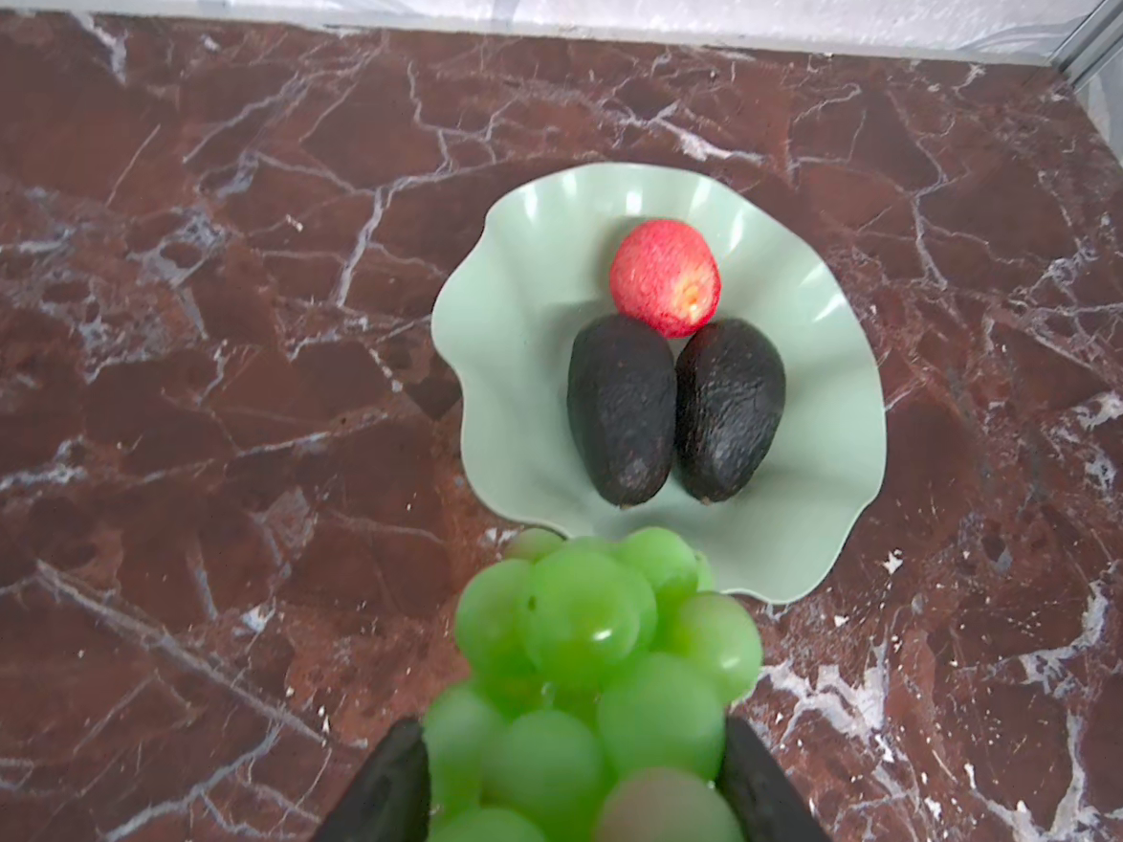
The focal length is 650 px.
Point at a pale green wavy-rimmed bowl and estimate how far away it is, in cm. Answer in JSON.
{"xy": [499, 292], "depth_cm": 32.5}
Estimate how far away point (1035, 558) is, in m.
0.390
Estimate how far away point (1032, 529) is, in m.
0.399
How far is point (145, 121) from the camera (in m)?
0.376
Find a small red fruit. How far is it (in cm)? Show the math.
Location: (667, 277)
Edge pixels: (618, 248), (718, 304)
Apparent size = sqrt((718 - 618)^2 + (304 - 248)^2) = 115 px
Real size: about 6.0 cm
Distance from the camera = focal length * real size / apparent size = 650 * 6.0 / 115 = 33.9 cm
